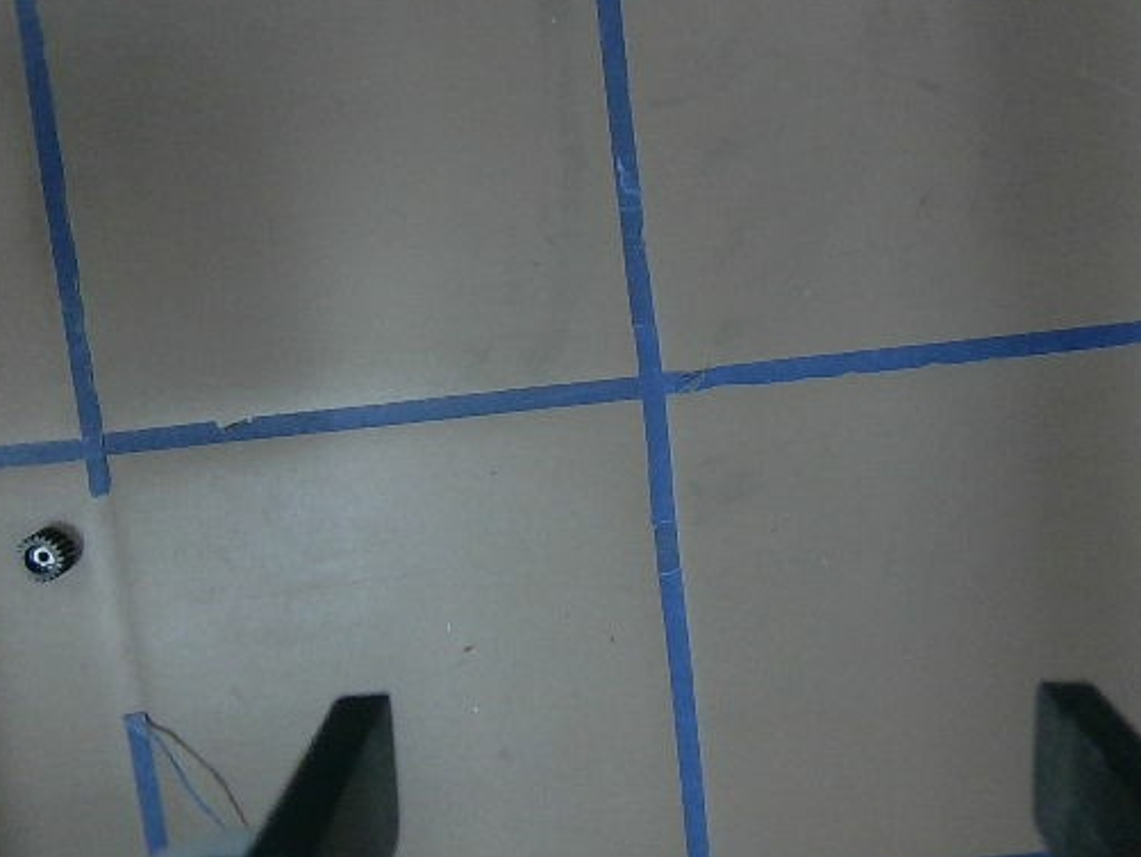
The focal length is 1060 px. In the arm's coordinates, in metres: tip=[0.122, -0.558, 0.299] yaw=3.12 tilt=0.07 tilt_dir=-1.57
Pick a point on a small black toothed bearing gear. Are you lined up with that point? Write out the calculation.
Small black toothed bearing gear: pixel (51, 548)
Going straight down, the gripper lands at: (661, 436)
Offset right in the image ~ -0.267 m
Offset up in the image ~ -0.042 m
Image right, in the arm's axes = (cos(yaw), sin(yaw)) = (cos(3.12), sin(3.12)) = (-1.000, 0.022)
Image up, in the arm's axes = (-sin(yaw), cos(yaw)) = (-0.022, -1.000)
Move = offset right * image right + offset up * image up = -0.267 * (-1.000, 0.022) + (-0.042) * (-0.022, -1.000) = (0.268, 0.036) m
Goal = tip + move = (0.122, -0.558) + (0.268, 0.036) = (0.390, -0.522) m
Length of the move = sqrt(0.268**2 + 0.036**2) = 0.270 m
Lined up (within 0.02 m)? 0.270 >= 0.02, so no
